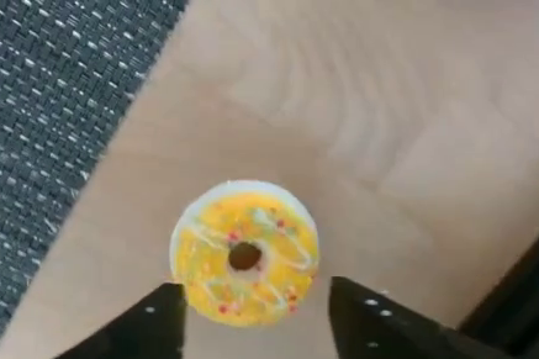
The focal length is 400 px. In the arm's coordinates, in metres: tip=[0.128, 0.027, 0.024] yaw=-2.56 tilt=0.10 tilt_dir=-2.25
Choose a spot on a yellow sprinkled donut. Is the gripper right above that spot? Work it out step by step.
Yellow sprinkled donut: pixel (244, 247)
Spot straight below the gripper: (245, 257)
Error right in the image ~ -0.001 m
Error up in the image ~ 0.004 m
Image right, in the arm's axes = (cos(yaw), sin(yaw)) = (cos(-2.56), sin(-2.56)) = (-0.836, -0.549)
Image up, in the arm's axes = (-sin(yaw), cos(yaw)) = (0.549, -0.836)
Move = error right * image right + error up * image up = -0.001 * (-0.836, -0.549) + 0.004 * (0.549, -0.836) = (0.003, -0.003) m
Target = tip + move = (0.128, 0.027) + (0.003, -0.003) = (0.131, 0.024) m
Distance to move = sqrt(0.003**2 + (-0.003)**2) = 0.004 m
Lined up (within 0.02 m)? 0.004 < 0.02, so yes
